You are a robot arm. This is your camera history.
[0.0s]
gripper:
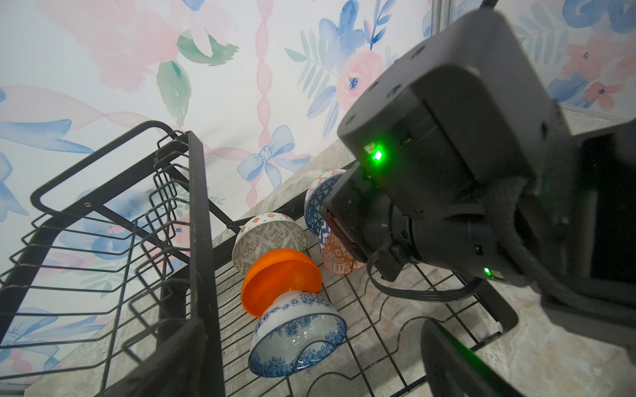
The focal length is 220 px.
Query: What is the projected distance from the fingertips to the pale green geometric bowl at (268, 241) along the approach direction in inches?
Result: 7.8 inches
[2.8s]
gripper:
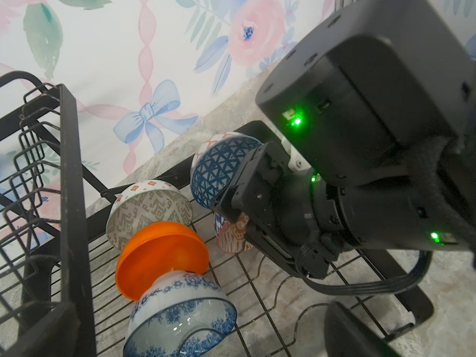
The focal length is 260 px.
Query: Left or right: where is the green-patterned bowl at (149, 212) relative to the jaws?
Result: Left
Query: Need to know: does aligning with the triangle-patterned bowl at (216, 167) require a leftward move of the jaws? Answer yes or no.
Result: No
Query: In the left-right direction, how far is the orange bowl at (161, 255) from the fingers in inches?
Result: Left 1.7 inches
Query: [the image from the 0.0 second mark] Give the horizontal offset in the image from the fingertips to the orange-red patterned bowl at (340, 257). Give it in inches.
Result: Right 1.4 inches
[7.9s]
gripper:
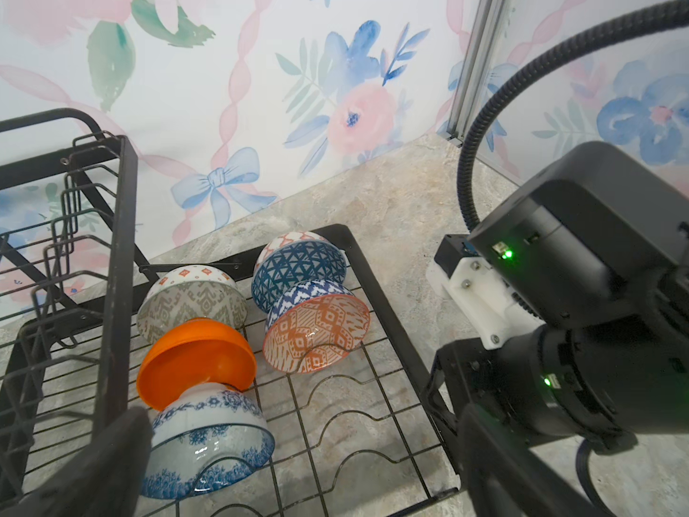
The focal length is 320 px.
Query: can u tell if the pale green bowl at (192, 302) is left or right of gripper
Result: Left
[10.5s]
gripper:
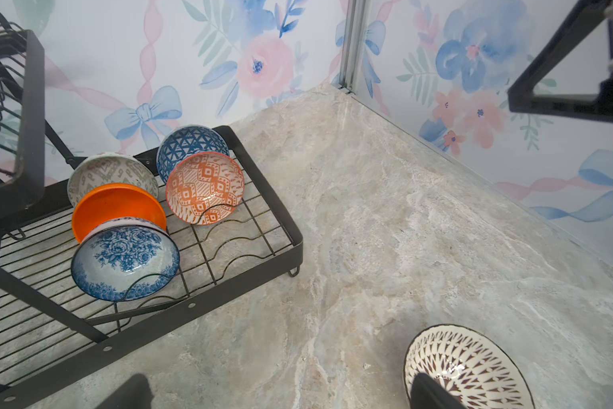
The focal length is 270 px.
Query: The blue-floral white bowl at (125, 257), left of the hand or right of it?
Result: Left
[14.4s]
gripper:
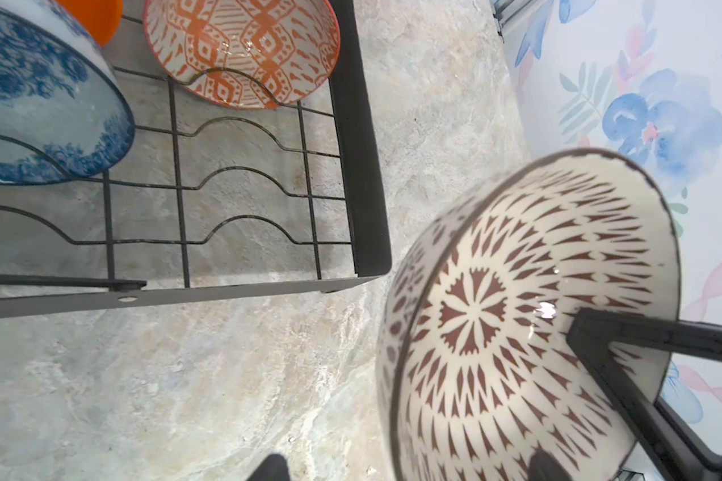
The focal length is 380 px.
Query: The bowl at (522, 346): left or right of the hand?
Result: Right
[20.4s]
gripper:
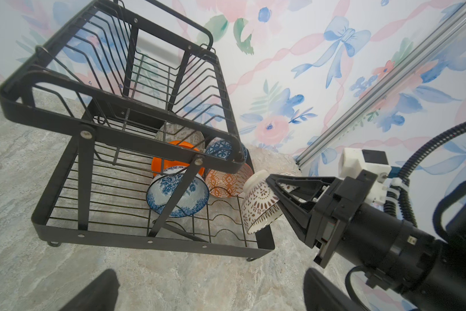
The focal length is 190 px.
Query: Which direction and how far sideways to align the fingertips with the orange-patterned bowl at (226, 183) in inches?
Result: Right 1.8 inches
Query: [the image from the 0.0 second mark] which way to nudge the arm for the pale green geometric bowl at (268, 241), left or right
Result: Left
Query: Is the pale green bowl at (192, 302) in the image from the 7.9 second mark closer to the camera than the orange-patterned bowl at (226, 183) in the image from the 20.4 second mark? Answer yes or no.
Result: Yes
